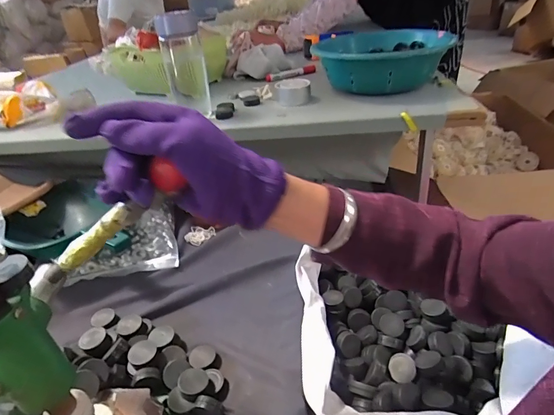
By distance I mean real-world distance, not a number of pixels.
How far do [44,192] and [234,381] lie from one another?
20.66 inches

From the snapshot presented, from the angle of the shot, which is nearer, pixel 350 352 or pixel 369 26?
pixel 350 352

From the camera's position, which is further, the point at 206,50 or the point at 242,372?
the point at 206,50

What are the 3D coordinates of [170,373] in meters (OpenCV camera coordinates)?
(-0.125, 0.196, 0.430)

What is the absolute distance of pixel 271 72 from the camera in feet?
2.88

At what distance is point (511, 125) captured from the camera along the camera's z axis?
140.4 centimetres

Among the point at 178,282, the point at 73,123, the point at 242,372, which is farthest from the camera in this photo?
the point at 178,282

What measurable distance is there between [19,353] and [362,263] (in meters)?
0.28

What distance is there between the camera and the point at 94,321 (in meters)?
0.52

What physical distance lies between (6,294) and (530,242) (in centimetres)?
39.1

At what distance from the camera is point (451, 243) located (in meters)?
0.32

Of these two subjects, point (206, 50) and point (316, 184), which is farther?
point (206, 50)

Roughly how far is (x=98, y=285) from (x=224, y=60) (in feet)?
1.98

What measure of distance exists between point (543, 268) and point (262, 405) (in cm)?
30.9

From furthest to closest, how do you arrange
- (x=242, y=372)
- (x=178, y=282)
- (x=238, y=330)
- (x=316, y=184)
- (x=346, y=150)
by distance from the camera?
1. (x=346, y=150)
2. (x=178, y=282)
3. (x=238, y=330)
4. (x=242, y=372)
5. (x=316, y=184)

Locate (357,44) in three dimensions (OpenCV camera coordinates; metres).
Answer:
(0.169, -0.345, 0.772)

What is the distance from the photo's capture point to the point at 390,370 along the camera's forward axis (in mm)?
472

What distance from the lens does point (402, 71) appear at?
2.020ft

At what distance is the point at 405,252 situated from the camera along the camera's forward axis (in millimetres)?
322

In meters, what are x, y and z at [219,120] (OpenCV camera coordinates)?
(-0.103, -0.156, 0.653)

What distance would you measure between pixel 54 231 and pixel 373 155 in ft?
2.04

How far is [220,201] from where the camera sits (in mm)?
284

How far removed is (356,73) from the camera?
0.64 meters
